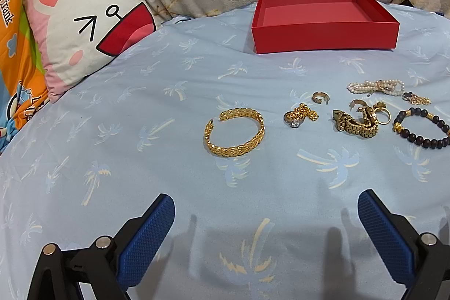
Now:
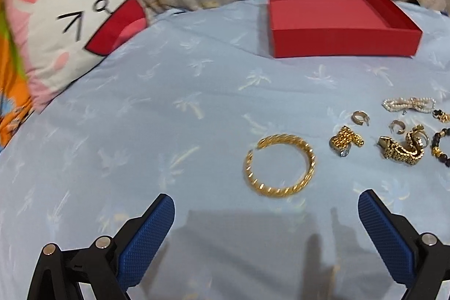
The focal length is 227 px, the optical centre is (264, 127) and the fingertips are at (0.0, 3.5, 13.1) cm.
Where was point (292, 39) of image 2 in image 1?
[271, 35]
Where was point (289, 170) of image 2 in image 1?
[241, 136]
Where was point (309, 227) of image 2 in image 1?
[247, 182]
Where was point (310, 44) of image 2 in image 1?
[287, 40]
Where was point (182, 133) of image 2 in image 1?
[164, 111]
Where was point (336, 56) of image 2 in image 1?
[313, 51]
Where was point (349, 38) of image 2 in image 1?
[323, 32]
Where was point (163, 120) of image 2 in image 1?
[152, 102]
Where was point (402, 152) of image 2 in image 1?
[354, 124]
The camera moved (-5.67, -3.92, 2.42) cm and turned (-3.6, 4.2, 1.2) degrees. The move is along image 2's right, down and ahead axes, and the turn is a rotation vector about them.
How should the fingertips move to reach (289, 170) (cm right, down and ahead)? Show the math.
Same point in image 1: (241, 136)
Lens distortion: small
Without the rotation = (241, 136) rotated by (3.6, -4.2, -1.2) degrees = (224, 122)
Shift in x = 224 − 289 = -65 px
Pixels from centre = 224 − 264 = -40 px
Depth = (focal length × move right − pixels from centre × move ahead) / shift = (227 × (-5.67) − (-40) × 2.42) / (-65) = (-1287.09 − (-96.8)) / (-65) = -1190.29 / (-65) = 18.3 cm
Right of the camera = (x − centre x) × depth / focal length = (289 − 264) × 18.3 / 227 = 2.0 cm
Down from the camera = (y − centre y) × depth / focal length = (170 − 127) × 18.3 / 227 = 3.5 cm
From the fingertips = (right, down, depth) − fingertips = (2.0, 3.5, 18.3) − (0.0, 3.5, 13.1) = (2.0, 0.0, 5.2) cm
If I closed now, would that point be between the fingertips? no
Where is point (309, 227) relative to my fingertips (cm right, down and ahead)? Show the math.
Same point in image 1: (247, 182)
Lens distortion: large, but it mostly cancels out here
Without the rotation = (247, 182) rotated by (3.6, -4.2, -1.2) degrees = (231, 168)
Shift in x = 231 − 309 = -78 px
Pixels from centre = 231 − 264 = -33 px
Depth = (focal length × move right − pixels from centre × move ahead) / shift = (227 × (-5.67) − (-33) × 2.42) / (-78) = (-1287.09 − (-79.86)) / (-78) = -1207.23 / (-78) = 15.5 cm
Right of the camera ≈ 3.4 cm
Down from the camera ≈ 7.5 cm
From the fingertips = (right, down, depth) − fingertips = (3.4, 7.5, 15.5) − (0.0, 3.5, 13.1) = (3.4, 4.0, 2.4) cm
If I closed now, would that point be between the fingertips? no
